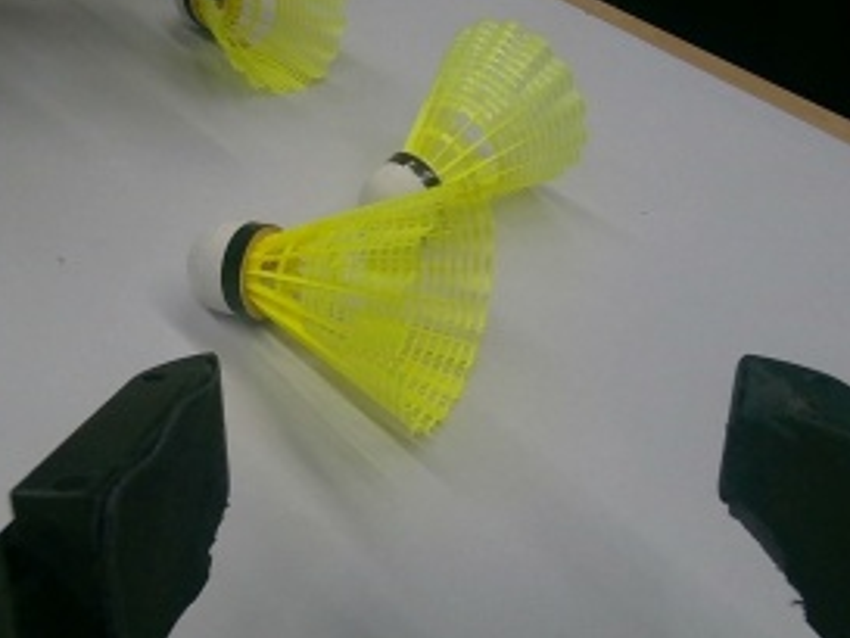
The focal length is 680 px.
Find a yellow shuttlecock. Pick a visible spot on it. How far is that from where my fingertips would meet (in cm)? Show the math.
Where the fingertips would meet: pixel (469, 387), depth ≈ 11.2 cm
Yellow shuttlecock: pixel (496, 138), depth ≈ 22.9 cm
Ahead = object depth − fingertip depth = 22.9 − 11.2 = 11.7 cm
Right of the fingertips ≈ 1.8 cm
Down from the fingertips ≈ -7.8 cm
Straight-line distance = √(ahead² + right² + down²) = √(11.7² + 1.8² + (-7.8)²) = 14.2 cm
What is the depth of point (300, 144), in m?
0.267
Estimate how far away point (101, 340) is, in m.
0.182
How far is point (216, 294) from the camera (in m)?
0.183
